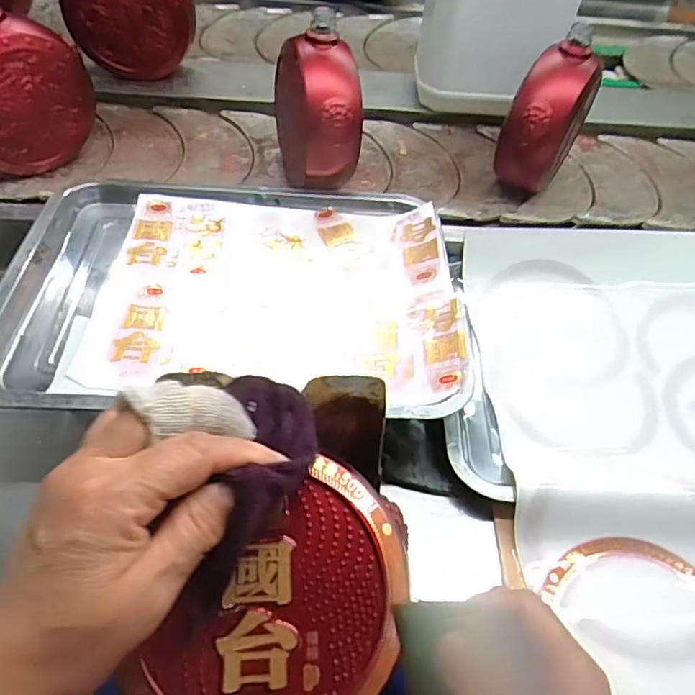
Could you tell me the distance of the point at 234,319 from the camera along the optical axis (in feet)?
1.466

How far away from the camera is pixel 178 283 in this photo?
464mm

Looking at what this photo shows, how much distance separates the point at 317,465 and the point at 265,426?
1.27 inches

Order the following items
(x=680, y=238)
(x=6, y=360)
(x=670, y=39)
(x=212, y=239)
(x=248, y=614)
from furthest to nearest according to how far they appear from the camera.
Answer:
1. (x=670, y=39)
2. (x=680, y=238)
3. (x=212, y=239)
4. (x=6, y=360)
5. (x=248, y=614)

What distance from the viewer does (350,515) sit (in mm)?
263

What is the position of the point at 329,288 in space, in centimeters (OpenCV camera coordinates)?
(-1.5, -5.0, 47.8)

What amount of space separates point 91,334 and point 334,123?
0.272 metres

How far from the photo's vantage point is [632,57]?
86.3cm

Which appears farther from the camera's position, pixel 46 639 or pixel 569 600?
pixel 569 600

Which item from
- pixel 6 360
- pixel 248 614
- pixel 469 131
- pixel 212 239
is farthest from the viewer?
pixel 469 131

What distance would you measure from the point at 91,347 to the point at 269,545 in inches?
9.33

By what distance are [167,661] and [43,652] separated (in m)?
0.065

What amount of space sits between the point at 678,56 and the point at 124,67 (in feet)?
2.698

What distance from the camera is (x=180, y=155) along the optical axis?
625 millimetres

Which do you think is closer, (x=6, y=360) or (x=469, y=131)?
(x=6, y=360)

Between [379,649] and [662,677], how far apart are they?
0.211 m

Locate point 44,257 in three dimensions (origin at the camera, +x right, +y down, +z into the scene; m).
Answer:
(-0.248, -0.073, 0.462)

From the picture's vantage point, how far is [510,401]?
46.5cm

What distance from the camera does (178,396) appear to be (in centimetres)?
23.5

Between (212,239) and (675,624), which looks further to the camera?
(212,239)

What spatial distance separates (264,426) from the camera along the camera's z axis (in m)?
0.261

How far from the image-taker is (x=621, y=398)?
1.598 feet

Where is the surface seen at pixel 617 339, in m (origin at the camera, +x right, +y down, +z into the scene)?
(0.249, -0.007, 0.521)
